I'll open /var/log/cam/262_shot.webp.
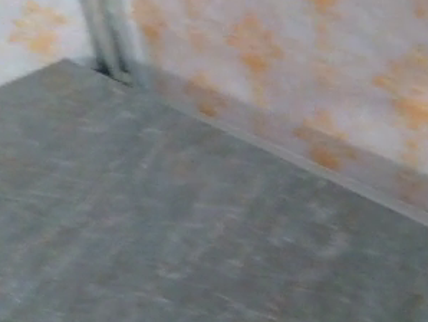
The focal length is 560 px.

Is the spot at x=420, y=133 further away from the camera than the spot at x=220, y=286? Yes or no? Yes.
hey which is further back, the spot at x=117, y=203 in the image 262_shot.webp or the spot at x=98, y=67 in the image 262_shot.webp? spot at x=98, y=67 in the image 262_shot.webp
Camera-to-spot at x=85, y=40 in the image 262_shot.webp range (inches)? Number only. 23.0
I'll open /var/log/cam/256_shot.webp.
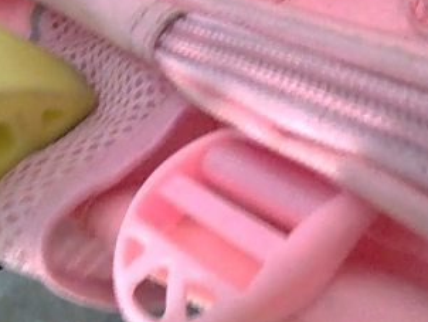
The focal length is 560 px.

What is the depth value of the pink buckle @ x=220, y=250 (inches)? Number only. 3.3
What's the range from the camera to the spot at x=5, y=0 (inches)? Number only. 6.6
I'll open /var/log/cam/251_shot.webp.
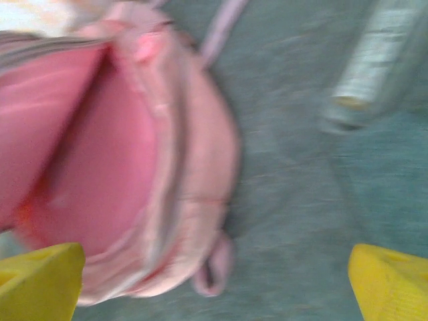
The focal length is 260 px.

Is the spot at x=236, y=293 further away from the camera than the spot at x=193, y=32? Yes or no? No.
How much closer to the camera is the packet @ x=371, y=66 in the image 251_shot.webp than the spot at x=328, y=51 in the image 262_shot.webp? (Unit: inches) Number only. 5.7
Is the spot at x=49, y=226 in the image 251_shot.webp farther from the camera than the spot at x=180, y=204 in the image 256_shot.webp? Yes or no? Yes.
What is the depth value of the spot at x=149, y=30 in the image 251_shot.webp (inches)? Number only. 13.0
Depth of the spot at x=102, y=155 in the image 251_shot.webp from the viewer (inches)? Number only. 13.5
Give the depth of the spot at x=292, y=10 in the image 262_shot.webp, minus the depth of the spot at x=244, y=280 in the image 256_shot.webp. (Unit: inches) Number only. 12.1
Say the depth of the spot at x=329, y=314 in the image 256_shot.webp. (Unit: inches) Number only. 3.0
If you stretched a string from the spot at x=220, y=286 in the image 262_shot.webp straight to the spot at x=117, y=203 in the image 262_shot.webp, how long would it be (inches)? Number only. 4.0
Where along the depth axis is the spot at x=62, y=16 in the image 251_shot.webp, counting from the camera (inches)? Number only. 18.0
